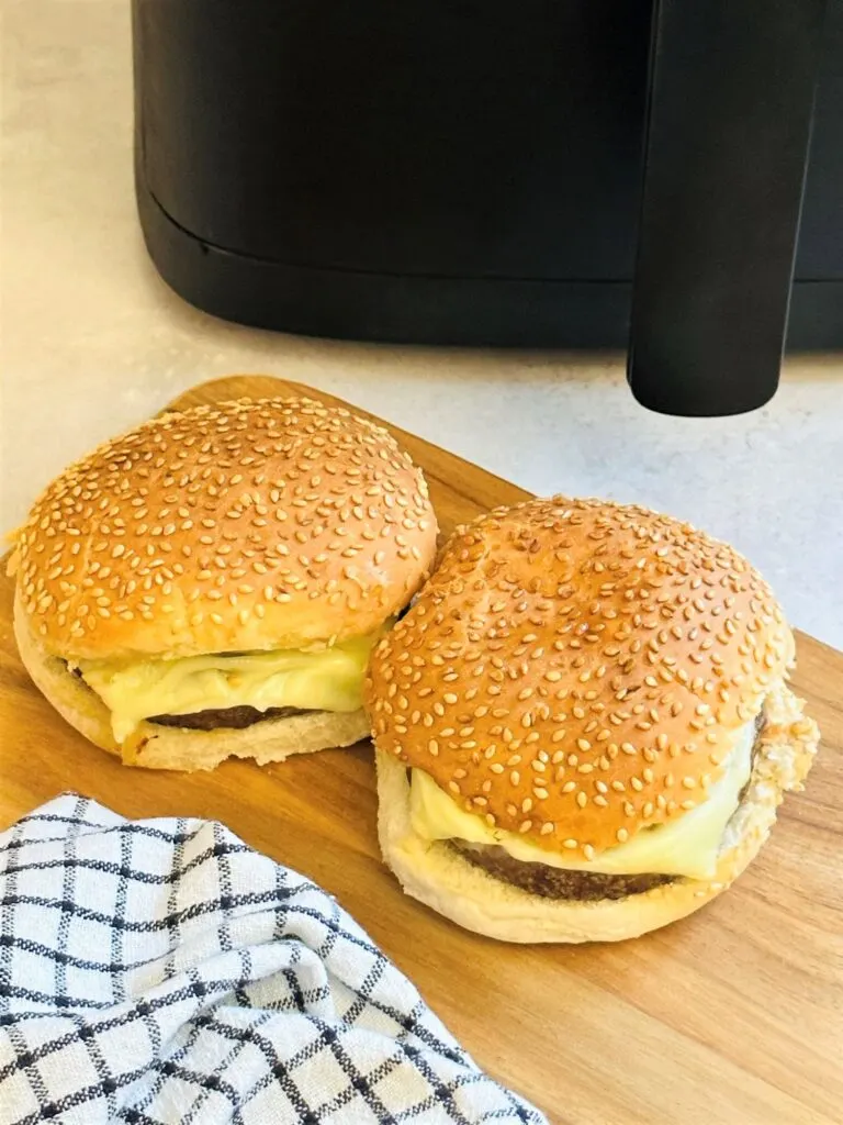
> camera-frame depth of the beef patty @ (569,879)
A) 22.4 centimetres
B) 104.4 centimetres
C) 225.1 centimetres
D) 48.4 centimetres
D) 48.4 centimetres
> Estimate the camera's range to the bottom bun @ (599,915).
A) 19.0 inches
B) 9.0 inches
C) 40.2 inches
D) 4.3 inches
A) 19.0 inches
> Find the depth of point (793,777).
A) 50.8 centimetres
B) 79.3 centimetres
A) 50.8 centimetres
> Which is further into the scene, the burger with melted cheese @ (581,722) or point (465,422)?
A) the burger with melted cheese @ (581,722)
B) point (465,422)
B) point (465,422)
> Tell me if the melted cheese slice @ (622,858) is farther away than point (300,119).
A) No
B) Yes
A) No
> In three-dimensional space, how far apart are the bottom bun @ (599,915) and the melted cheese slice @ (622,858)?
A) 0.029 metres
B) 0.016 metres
B) 0.016 metres
